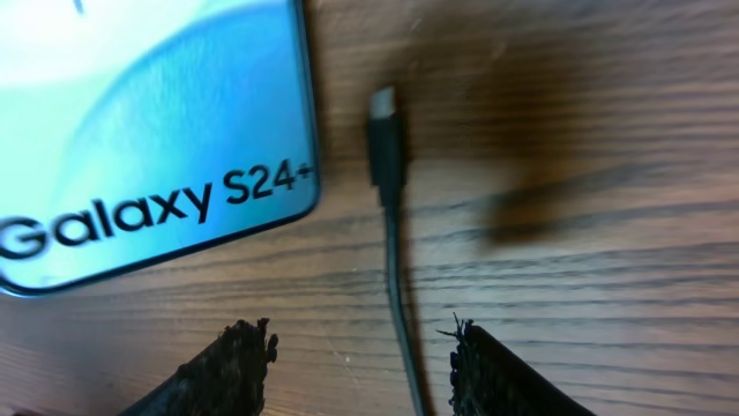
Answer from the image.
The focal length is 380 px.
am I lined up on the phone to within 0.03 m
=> No
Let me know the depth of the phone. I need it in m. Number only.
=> 0.084
